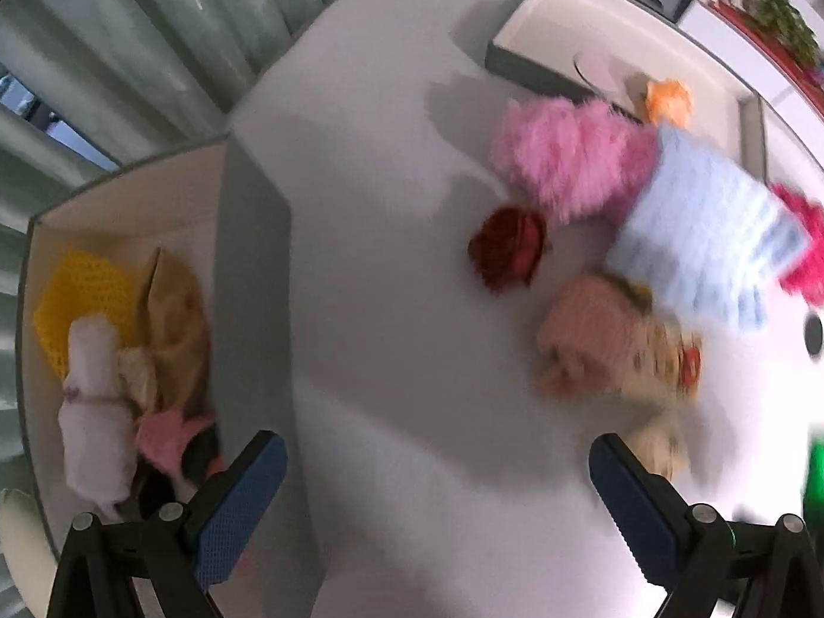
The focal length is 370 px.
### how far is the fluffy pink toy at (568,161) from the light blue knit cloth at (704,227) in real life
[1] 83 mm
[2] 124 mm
[2]

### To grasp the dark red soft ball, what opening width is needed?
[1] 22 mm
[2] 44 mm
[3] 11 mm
[2]

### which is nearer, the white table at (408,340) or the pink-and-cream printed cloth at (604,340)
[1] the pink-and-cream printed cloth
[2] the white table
[1]

